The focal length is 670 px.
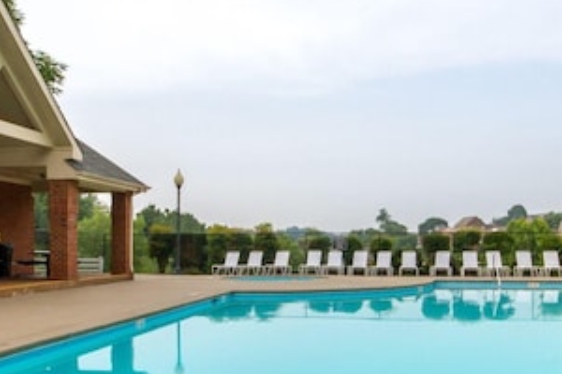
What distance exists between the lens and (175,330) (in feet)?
34.5

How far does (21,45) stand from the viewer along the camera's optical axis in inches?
476

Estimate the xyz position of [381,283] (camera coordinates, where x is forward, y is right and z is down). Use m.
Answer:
(16.69, 2.54, 2.45)

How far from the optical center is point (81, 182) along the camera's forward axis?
15.4 metres

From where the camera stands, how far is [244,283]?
1781cm

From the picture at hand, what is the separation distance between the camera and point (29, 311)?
10.3m

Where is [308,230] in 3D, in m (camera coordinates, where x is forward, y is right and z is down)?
(22.05, 0.92, 1.48)

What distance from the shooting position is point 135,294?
45.2ft

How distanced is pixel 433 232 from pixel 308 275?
438 cm

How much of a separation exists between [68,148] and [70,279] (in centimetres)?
282

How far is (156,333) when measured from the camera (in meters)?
10.1

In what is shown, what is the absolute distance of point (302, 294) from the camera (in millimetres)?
14843

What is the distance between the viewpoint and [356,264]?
2086cm

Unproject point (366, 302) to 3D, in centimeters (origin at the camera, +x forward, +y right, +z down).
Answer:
(1455, 189, 255)
